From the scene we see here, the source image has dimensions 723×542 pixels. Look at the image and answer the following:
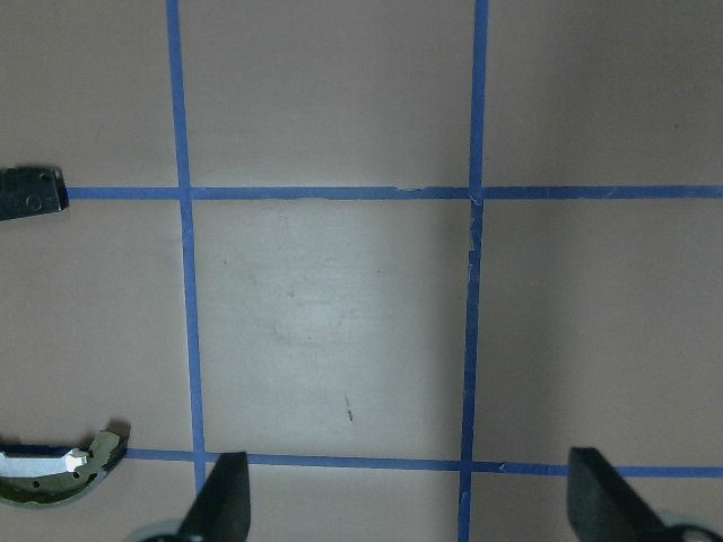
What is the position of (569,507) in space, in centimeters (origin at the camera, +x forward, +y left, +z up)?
(14.4, -5.6, -6.5)

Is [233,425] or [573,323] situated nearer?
[573,323]

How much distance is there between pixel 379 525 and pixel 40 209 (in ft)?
1.370

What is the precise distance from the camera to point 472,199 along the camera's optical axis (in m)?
0.441

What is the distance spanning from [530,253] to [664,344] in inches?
5.64

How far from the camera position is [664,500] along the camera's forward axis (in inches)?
18.78

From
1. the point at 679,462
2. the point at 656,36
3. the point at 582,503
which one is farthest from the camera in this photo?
the point at 679,462

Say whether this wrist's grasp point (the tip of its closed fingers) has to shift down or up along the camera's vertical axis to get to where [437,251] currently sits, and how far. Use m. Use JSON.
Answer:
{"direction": "up", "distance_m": 0.076}

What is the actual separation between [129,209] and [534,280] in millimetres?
357

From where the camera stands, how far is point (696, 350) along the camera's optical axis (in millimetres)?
453

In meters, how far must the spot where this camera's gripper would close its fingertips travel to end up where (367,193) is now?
0.310

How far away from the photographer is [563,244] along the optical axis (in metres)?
0.444

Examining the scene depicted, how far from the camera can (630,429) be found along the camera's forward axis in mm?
468

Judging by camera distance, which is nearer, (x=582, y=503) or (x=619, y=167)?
(x=582, y=503)

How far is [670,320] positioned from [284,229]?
34.2 centimetres

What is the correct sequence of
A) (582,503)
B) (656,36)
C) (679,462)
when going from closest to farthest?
1. (582,503)
2. (656,36)
3. (679,462)

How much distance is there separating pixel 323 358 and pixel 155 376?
0.157 meters

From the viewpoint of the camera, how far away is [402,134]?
0.435 meters

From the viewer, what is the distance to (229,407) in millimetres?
482

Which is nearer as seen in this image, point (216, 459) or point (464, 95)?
point (464, 95)

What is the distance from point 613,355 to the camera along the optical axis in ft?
1.501

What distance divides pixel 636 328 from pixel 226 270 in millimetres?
360

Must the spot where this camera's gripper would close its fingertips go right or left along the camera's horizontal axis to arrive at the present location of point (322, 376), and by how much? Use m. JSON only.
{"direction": "left", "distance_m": 0.050}

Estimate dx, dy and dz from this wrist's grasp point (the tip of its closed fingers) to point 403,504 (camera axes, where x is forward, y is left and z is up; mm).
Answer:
(329, -24, -158)

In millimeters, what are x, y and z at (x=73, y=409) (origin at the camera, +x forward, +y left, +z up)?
(489, 272, -128)

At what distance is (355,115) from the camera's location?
43.5 centimetres

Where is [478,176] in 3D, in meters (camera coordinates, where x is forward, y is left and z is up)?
(0.438, -0.095, 0.081)
